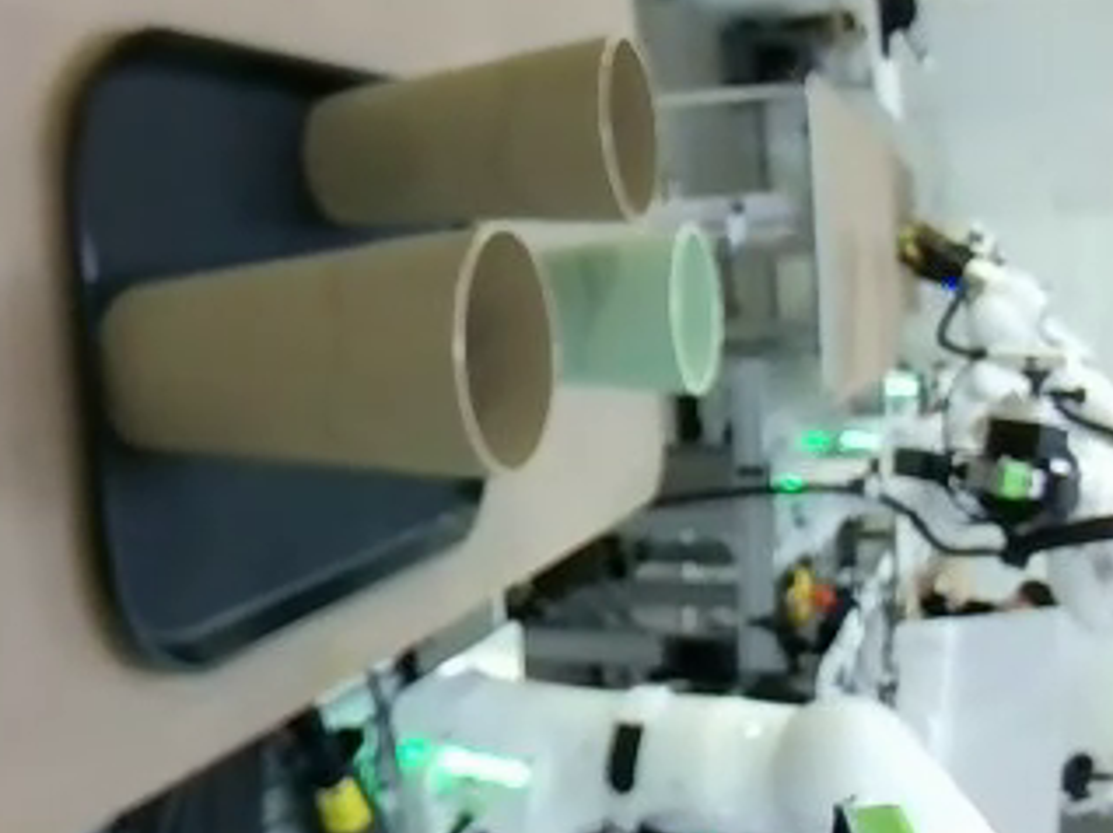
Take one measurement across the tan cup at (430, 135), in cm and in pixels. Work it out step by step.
Physical span ≈ 17.0 cm
Edges: (305, 139), (654, 128)
Span in the image = √((654 - 305)² + (139 - 128)²) = 349 px
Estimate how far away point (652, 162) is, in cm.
59.9
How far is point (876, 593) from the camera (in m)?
2.755
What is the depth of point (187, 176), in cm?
53.2
